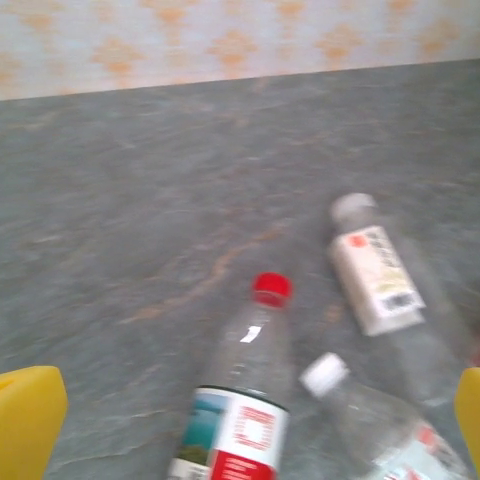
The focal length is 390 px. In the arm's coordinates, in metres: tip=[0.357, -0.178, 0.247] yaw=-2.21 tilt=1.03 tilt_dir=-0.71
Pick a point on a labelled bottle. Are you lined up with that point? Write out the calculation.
Labelled bottle: at (234, 434)
Where the gripper would land if lowered straight down: (234, 453)
Gap right in the picture ≈ 0.000 m
Gap up in the picture ≈ 0.010 m
Picture right, in the arm's axes = (cos(yaw), sin(yaw)) = (cos(-2.21), sin(-2.21)) = (-0.597, -0.803)
Picture up, in the arm's axes = (-sin(yaw), cos(yaw)) = (0.803, -0.597)
Move = gap right * picture right + gap up * picture up = 0.000 * (-0.597, -0.803) + 0.010 * (0.803, -0.597) = (0.008, -0.006) m
New position = tip + move = (0.357, -0.178) + (0.008, -0.006) = (0.365, -0.184) m
Distance to move = sqrt(0.008^2 + (-0.006)^2) = 0.010 m
Lined up (within 0.02 m)? 0.010 < 0.02, so yes
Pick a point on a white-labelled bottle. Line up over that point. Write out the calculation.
White-labelled bottle: at (401, 304)
Where the gripper would land if lowered straight down: (234, 453)
Gap right in the picture ≈ 0.128 m
Gap up in the picture ≈ 0.104 m
Picture right, in the arm's axes = (cos(yaw), sin(yaw)) = (cos(-2.21), sin(-2.21)) = (-0.597, -0.803)
Picture up, in the arm's axes = (-sin(yaw), cos(yaw)) = (0.803, -0.597)
Move = gap right * picture right + gap up * picture up = 0.128 * (-0.597, -0.803) + 0.104 * (0.803, -0.597) = (0.007, -0.165) m
New position = tip + move = (0.357, -0.178) + (0.007, -0.165) = (0.364, -0.343) m
Distance to move = sqrt(0.007^2 + (-0.165)^2) = 0.165 m
Lined up already (within 0.02 m)? 0.165 >= 0.02, so no
